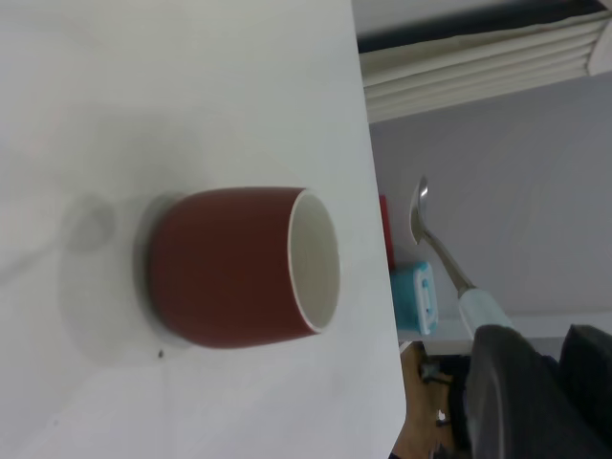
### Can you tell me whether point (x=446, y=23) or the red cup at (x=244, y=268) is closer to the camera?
the red cup at (x=244, y=268)

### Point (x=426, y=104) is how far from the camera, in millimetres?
approx. 1276 mm

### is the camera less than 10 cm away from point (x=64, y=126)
no

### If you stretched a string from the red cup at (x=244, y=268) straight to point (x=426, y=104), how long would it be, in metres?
approx. 1.061 m

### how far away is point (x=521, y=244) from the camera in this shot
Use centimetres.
approx. 149.4 cm

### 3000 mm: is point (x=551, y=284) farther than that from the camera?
no

